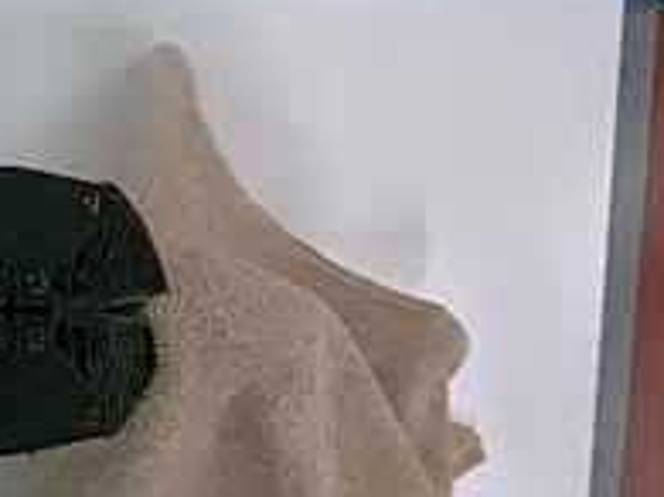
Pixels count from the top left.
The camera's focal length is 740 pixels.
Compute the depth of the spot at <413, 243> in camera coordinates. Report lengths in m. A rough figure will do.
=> about 0.45 meters
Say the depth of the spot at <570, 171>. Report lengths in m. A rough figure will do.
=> about 0.54 meters
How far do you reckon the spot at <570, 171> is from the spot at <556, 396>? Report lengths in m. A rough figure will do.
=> about 0.19 meters
